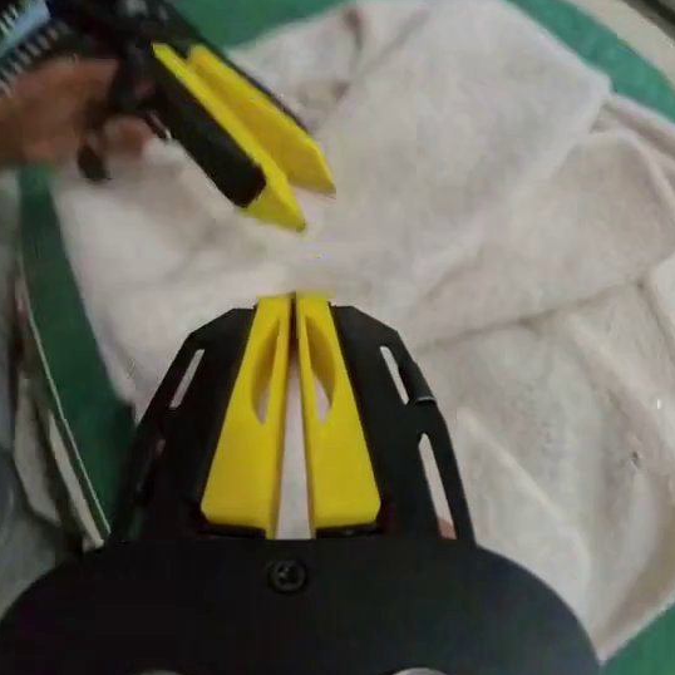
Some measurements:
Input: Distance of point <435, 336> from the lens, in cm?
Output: 22.8 cm
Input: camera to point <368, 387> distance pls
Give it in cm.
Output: 8.8 cm
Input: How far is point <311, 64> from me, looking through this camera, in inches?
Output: 10.8 in
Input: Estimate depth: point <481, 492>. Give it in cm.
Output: 20.8 cm
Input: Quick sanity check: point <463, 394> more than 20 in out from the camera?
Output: no
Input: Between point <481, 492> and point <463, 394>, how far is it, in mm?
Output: 65 mm
